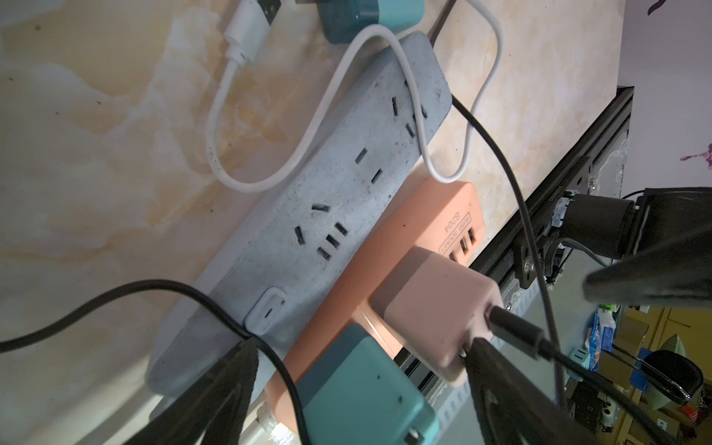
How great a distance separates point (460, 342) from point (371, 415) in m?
0.040

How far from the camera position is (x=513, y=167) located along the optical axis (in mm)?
246

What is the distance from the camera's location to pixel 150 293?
9.6cm

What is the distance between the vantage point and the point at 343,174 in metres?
0.105

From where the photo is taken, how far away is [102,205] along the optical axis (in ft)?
0.278

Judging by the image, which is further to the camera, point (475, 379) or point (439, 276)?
point (439, 276)

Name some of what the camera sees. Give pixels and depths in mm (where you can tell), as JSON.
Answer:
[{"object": "teal cube", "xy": [366, 384], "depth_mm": 93}, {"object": "pink cube", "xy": [434, 308], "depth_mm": 104}, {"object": "grey strip", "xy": [347, 193], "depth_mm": 108}, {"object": "loose teal charger", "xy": [369, 15], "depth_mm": 102}, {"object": "white cable", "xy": [214, 116]}, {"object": "orange power strip", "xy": [431, 230], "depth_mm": 143}]

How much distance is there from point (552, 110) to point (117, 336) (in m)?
0.387

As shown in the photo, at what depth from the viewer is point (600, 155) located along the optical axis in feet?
1.293

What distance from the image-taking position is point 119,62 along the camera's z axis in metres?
0.081

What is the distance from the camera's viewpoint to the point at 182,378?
0.275ft

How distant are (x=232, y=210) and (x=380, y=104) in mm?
78

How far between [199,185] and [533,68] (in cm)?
29.2

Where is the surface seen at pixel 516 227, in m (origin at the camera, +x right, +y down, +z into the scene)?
(0.172, 0.012, 0.270)

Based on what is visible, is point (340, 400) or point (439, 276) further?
point (439, 276)

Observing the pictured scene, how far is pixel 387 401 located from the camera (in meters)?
0.087

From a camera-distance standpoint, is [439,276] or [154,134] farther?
[439,276]

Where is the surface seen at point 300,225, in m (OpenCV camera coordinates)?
(-0.022, 0.004, 0.098)
